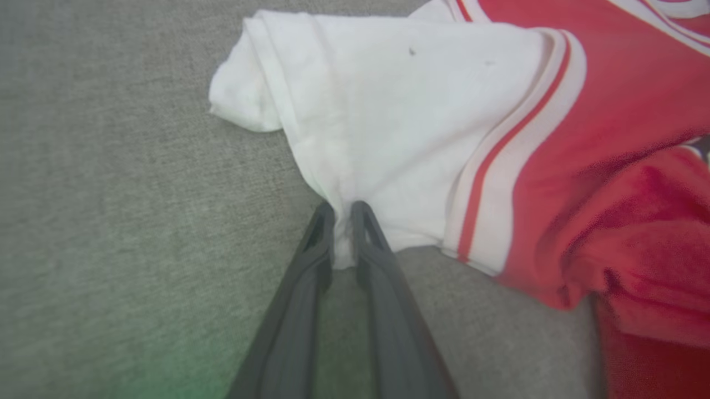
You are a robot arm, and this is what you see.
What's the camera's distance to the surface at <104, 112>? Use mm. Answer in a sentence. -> The distance from the camera to the surface at <104, 112> is 94 mm.
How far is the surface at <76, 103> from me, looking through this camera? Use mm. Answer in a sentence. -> The estimated depth of the surface at <76, 103> from the camera is 94 mm.
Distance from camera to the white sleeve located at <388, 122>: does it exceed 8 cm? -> yes
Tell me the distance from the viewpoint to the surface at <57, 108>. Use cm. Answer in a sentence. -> From the lens, the surface at <57, 108> is about 9.3 cm away.
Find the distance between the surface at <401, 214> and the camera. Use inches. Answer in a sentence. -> The surface at <401, 214> is at a depth of 3.8 in.
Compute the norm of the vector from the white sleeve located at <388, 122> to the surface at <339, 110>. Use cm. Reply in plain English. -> Straight-line distance, the white sleeve located at <388, 122> to the surface at <339, 110>: 1.8 cm.
